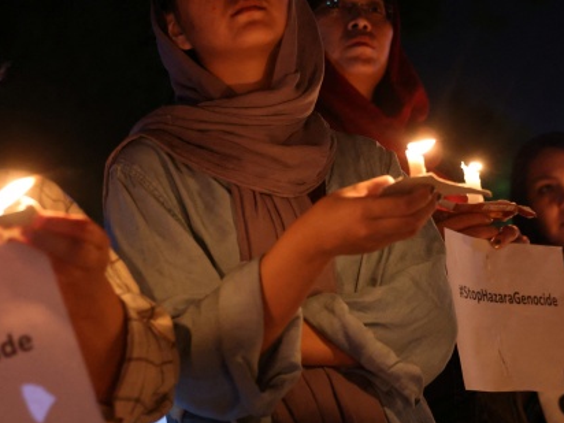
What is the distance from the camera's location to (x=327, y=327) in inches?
96.6

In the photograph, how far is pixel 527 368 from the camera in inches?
117

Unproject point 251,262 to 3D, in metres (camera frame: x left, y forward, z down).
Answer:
(0.06, 2.29, 0.10)

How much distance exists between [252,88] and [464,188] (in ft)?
2.56

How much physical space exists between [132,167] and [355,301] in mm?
587

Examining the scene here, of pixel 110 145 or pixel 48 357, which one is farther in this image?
pixel 110 145

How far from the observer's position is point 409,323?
253 cm

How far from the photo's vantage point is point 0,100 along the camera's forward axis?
16.9 feet

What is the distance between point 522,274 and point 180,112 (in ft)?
3.32

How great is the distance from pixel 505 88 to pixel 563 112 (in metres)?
0.98

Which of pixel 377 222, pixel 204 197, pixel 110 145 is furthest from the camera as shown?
pixel 110 145

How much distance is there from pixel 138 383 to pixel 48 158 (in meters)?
3.28

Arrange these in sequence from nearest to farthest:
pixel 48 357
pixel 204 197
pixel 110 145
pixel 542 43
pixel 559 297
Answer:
pixel 48 357
pixel 204 197
pixel 559 297
pixel 110 145
pixel 542 43

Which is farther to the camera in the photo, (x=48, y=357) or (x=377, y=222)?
(x=377, y=222)

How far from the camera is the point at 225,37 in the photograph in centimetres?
281

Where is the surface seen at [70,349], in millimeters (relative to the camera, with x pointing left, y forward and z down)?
(331, 1790, 217)

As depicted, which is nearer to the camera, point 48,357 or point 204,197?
point 48,357

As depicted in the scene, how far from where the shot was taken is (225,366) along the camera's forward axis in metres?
2.24

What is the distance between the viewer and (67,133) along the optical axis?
5.25m

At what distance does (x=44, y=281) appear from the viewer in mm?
1808

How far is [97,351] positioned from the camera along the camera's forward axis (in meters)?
2.04

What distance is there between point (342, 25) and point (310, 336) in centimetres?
141

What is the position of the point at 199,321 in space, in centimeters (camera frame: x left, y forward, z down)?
(16, 227, 22)
